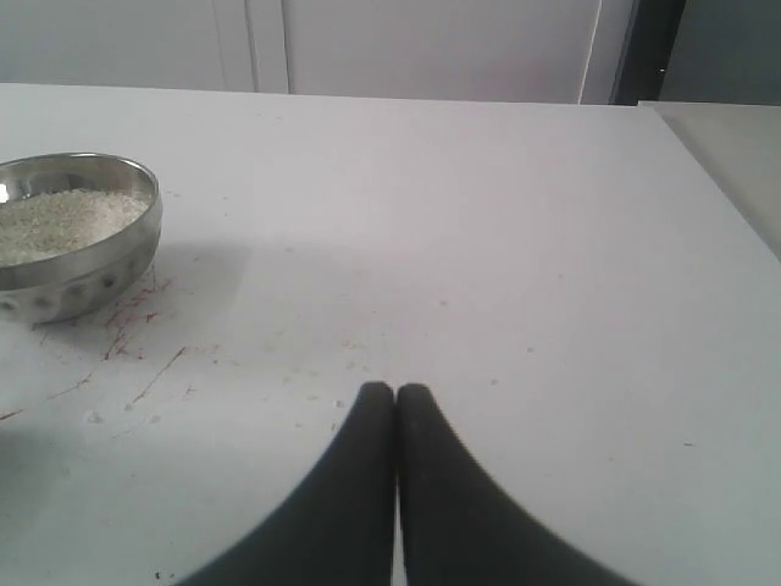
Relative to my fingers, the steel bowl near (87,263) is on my left.
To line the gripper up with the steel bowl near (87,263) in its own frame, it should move 0.173 m to the left and 0.050 m down.
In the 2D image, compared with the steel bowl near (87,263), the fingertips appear lower.
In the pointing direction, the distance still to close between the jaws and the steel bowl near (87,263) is 0.233 m.
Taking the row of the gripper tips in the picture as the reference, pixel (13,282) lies above it.
